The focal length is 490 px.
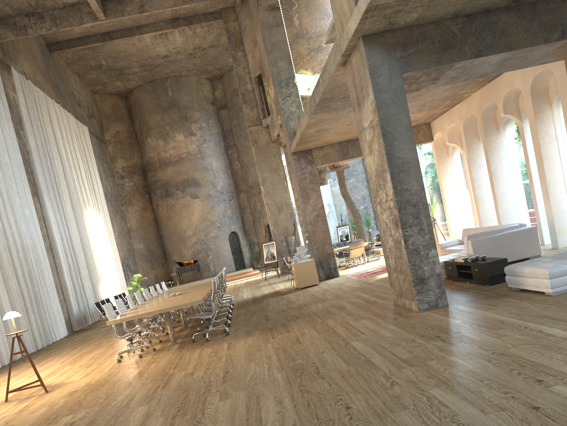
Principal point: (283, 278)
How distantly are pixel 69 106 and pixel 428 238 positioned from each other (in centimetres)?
1983

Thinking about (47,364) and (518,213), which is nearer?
(47,364)

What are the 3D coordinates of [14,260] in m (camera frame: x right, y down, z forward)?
(-6.91, -0.47, 12.51)

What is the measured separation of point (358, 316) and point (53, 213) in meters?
12.6

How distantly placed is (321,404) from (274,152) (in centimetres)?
1818

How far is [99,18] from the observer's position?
45.9 ft

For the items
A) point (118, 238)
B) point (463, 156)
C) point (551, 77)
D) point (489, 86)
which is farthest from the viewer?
point (118, 238)

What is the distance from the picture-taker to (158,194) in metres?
27.8

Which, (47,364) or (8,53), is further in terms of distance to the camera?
(8,53)

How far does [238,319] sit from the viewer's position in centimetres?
1031

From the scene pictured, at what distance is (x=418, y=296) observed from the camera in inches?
269

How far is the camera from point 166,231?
28.1 m

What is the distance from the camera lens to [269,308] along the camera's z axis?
431 inches

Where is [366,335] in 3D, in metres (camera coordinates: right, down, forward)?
(1.06, 0.72, 6.21)

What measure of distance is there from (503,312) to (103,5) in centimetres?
1415

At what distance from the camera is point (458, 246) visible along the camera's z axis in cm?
1144

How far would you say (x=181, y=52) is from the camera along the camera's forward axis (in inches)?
944

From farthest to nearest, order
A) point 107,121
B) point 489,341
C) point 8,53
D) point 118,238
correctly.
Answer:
point 107,121 → point 118,238 → point 8,53 → point 489,341

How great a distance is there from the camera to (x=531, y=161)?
35.7 feet

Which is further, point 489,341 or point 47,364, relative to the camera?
point 47,364

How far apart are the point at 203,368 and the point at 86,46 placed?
1914 centimetres

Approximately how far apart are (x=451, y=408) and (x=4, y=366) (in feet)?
36.0

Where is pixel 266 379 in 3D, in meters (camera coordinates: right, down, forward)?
(-0.18, 1.08, 5.21)
